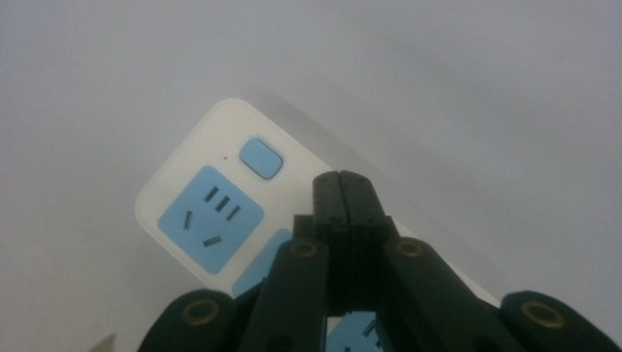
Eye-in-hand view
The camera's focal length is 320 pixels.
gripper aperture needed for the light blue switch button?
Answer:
0.5 in
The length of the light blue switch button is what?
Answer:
0.7 in
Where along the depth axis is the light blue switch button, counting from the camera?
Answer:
5.2 in
